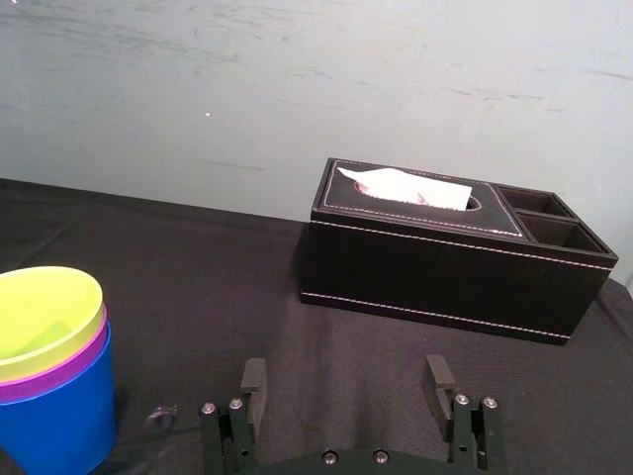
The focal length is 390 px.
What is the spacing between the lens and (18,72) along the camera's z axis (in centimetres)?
69.1

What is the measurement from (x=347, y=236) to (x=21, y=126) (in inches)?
30.16

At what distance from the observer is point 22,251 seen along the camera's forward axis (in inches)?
14.56

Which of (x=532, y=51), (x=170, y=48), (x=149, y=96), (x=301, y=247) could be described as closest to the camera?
(x=301, y=247)

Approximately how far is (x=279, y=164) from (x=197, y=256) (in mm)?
366

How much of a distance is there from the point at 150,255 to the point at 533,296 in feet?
1.16

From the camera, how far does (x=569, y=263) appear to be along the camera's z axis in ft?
0.98

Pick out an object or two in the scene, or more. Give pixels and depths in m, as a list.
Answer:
- yellow-green cup (45, 308): 0.198 m
- black leather tissue box (450, 252): 0.308 m

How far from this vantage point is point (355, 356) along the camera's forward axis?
30.8cm

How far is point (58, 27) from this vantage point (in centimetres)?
64.5

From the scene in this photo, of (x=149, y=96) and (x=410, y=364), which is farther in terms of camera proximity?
(x=149, y=96)

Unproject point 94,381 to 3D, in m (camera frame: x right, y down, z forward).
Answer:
(-0.107, 0.065, 0.183)

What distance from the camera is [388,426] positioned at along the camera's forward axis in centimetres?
26.0

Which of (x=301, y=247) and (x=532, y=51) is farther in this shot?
(x=532, y=51)

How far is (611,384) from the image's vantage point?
0.31 metres

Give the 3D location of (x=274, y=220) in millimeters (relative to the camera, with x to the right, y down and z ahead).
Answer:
(-56, -29, 480)

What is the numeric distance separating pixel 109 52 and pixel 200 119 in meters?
0.18

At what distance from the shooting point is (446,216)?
12.65 inches
